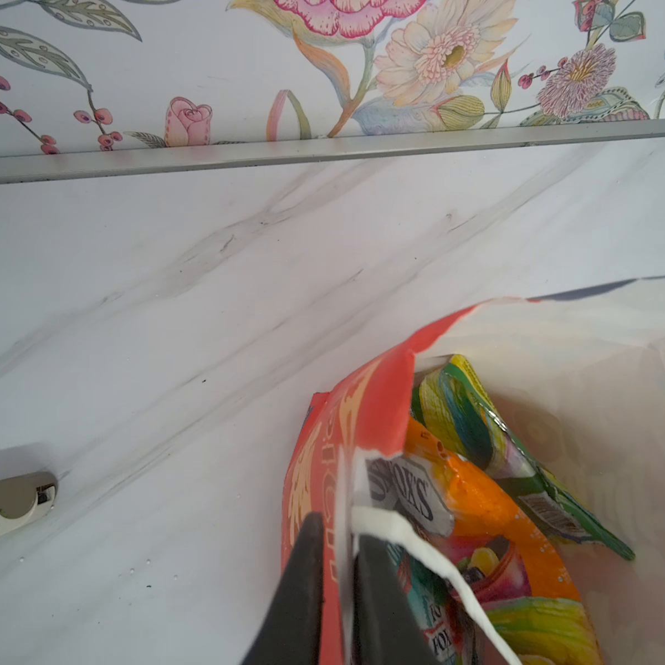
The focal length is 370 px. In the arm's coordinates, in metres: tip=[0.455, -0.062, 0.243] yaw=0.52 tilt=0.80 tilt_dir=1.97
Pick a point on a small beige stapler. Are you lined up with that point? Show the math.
Small beige stapler: at (20, 497)
Going straight down, the gripper lands at: (338, 535)
Error right in the picture ≈ -0.201 m
Error up in the picture ≈ -0.006 m (as if seen from straight overhead; perspective puts the point's pixel above the landing spot)
Picture right, in the arm's axes = (cos(yaw), sin(yaw)) = (cos(0.52), sin(0.52)) = (0.868, 0.497)
Picture up, in the arm's axes = (-sin(yaw), cos(yaw)) = (-0.497, 0.868)
Move = error right × picture right + error up × picture up = -0.201 × (0.868, 0.497) + (-0.006) × (-0.497, 0.868) = (-0.171, -0.105) m
New position = tip + move = (0.455, -0.062) + (-0.171, -0.105) = (0.284, -0.167) m
Length of the move = √((-0.171)² + (-0.105)²) = 0.201 m
Lined up (within 0.02 m)? 0.201 ≥ 0.02, so no
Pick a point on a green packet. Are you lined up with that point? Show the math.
Green packet: at (452, 407)
Going straight down, the gripper lands at: (338, 535)
Error right in the picture ≈ 0.074 m
Error up in the picture ≈ 0.043 m
Picture right, in the arm's axes = (cos(yaw), sin(yaw)) = (cos(0.52), sin(0.52)) = (0.868, 0.497)
Picture up, in the arm's axes = (-sin(yaw), cos(yaw)) = (-0.497, 0.868)
Move = error right × picture right + error up × picture up = 0.074 × (0.868, 0.497) + 0.043 × (-0.497, 0.868) = (0.043, 0.074) m
New position = tip + move = (0.455, -0.062) + (0.043, 0.074) = (0.498, 0.012) m
Length of the move = √(0.043² + 0.074²) = 0.086 m
Lined up (within 0.02 m)? 0.086 ≥ 0.02, so no
